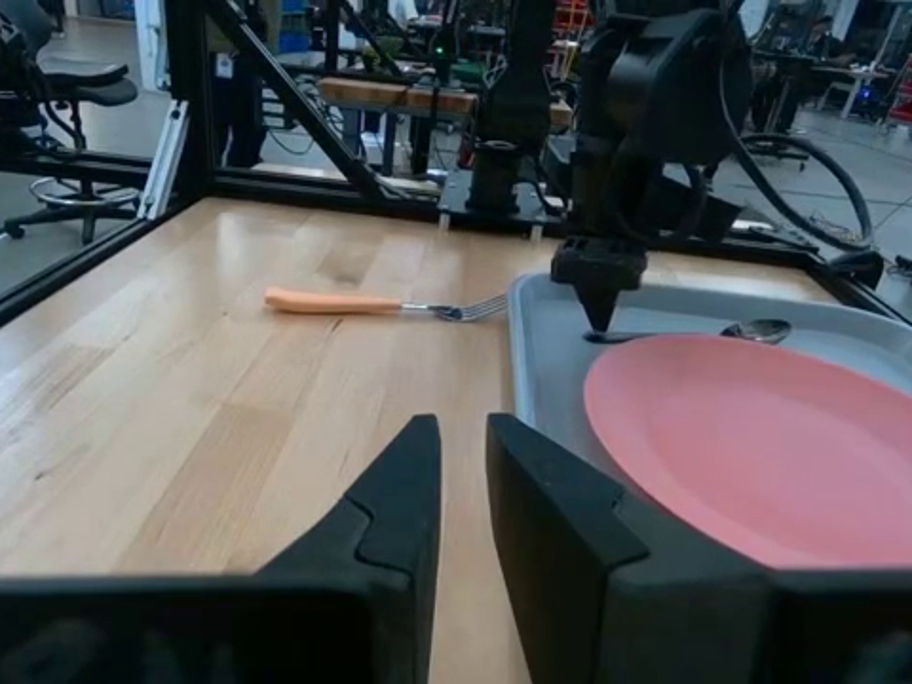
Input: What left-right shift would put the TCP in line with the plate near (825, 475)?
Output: 22.5 centimetres to the right.
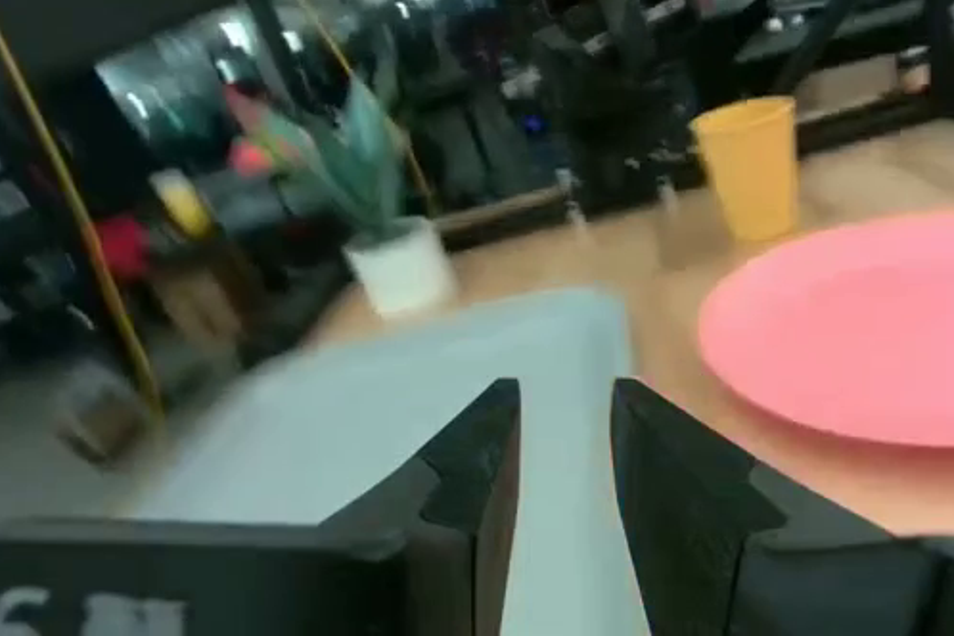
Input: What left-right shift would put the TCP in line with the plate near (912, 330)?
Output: 24.3 centimetres to the right.
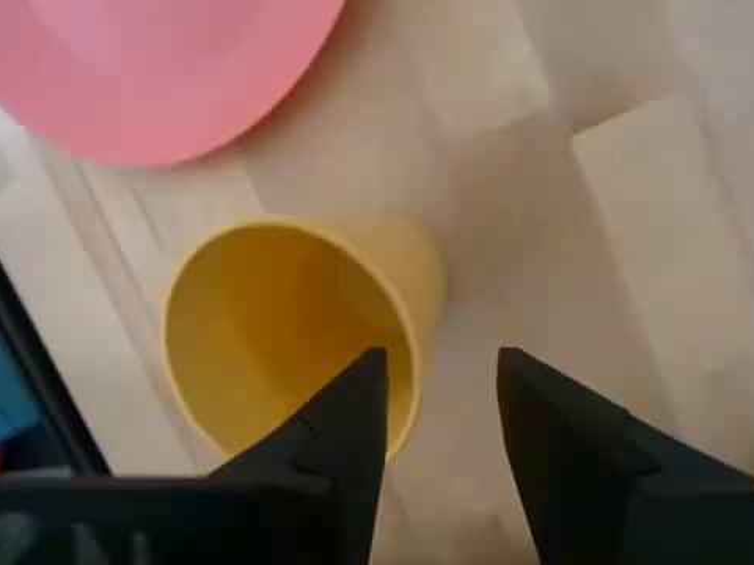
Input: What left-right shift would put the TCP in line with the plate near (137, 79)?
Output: 13.4 centimetres to the left.
